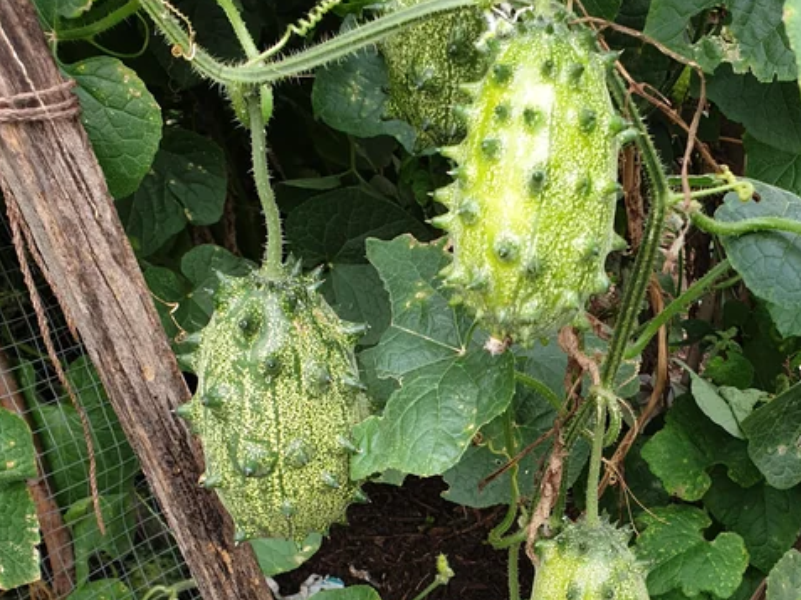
1. what length is the yellow-green horned melon at x=533, y=184
Answer in cm. Return JSON.
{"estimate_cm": 9.6}
